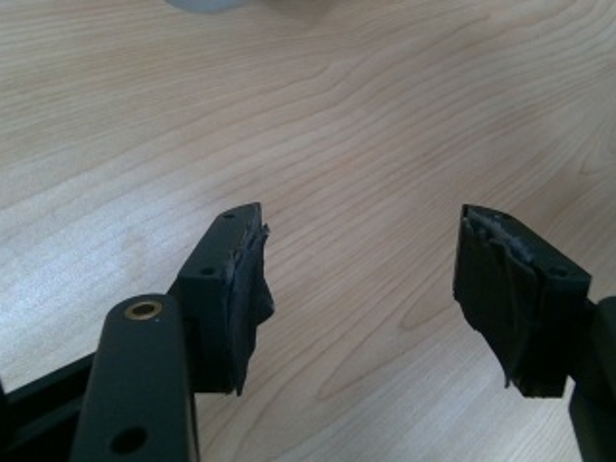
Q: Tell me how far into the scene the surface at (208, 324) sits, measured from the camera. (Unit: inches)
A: 3 inches
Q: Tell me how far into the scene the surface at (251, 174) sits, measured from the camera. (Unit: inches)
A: 7 inches
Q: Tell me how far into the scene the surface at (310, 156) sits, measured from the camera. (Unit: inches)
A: 8 inches
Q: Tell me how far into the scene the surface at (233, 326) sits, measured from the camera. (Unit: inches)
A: 3 inches
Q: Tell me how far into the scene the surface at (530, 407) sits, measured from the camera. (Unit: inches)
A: 8 inches
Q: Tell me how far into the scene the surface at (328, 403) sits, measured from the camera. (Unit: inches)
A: 6 inches
